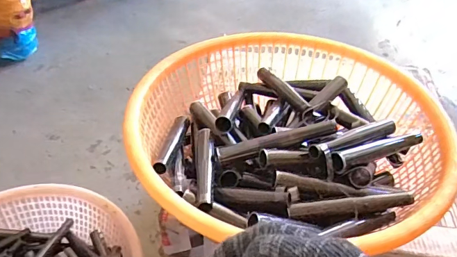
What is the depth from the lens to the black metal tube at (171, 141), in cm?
54.6
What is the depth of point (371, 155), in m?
0.50
